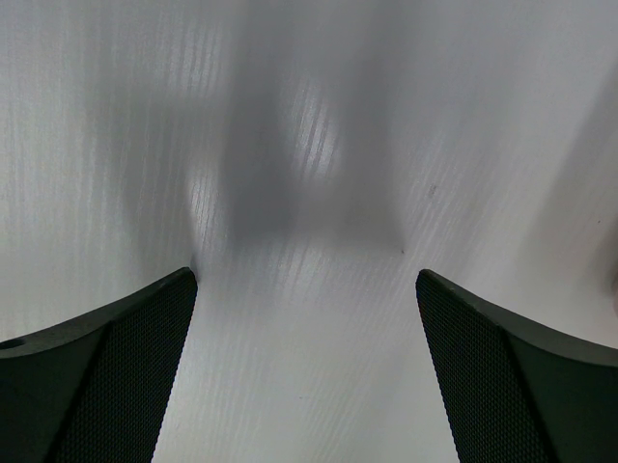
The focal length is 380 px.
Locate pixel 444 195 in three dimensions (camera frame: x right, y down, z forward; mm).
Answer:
(54, -14, 151)

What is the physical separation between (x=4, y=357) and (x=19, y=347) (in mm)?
12

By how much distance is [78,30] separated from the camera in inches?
4.29

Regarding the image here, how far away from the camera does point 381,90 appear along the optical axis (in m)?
0.13

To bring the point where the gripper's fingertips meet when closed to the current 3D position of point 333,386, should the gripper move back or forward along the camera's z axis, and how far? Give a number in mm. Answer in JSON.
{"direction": "forward", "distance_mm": 42}

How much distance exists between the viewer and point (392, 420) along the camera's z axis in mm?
211

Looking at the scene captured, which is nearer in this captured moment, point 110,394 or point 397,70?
point 110,394

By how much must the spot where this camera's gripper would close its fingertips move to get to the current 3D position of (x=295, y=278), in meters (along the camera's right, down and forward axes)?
(-0.003, 0.002, 0.009)

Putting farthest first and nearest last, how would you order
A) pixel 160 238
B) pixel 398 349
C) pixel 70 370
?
pixel 398 349 > pixel 160 238 > pixel 70 370

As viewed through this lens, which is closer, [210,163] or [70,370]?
[70,370]

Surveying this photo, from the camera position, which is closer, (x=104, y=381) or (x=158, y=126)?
(x=104, y=381)

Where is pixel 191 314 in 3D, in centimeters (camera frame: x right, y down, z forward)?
(-4.6, 3.2, 14.5)

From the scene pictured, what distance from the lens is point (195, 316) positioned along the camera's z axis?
160mm

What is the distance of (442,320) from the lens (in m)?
0.12

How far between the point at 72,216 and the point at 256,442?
0.488 ft

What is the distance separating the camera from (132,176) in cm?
13.0

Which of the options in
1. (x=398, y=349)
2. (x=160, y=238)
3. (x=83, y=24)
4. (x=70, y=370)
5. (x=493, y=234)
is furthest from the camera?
(x=398, y=349)

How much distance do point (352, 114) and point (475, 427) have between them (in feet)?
0.34

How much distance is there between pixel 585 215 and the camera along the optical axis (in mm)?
166

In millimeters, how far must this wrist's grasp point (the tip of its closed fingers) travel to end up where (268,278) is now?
16

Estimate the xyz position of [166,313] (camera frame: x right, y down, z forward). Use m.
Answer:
(-0.046, 0.026, 0.120)

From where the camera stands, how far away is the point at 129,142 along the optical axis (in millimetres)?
125

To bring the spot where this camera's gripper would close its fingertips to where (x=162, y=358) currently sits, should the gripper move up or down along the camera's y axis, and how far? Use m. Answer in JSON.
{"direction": "down", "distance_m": 0.022}

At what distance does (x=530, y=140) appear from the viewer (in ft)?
0.48

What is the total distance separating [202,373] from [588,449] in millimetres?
152
